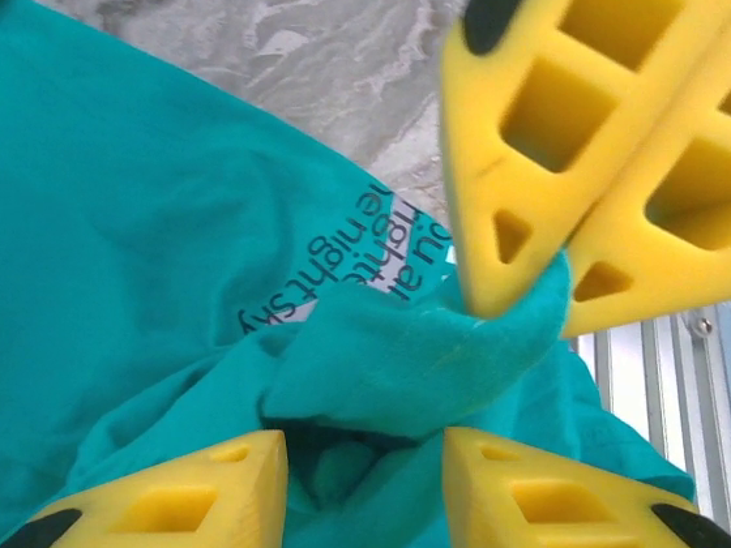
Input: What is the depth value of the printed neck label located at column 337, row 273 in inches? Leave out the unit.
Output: 10.7
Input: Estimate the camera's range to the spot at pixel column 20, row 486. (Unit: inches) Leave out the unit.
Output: 7.5
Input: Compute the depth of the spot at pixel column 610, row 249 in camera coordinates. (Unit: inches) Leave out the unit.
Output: 2.4
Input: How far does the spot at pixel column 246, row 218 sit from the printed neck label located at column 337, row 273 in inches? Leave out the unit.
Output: 2.2
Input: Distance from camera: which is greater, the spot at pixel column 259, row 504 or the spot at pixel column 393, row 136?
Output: spot at pixel column 393, row 136
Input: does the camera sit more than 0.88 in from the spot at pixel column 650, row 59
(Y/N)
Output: Y
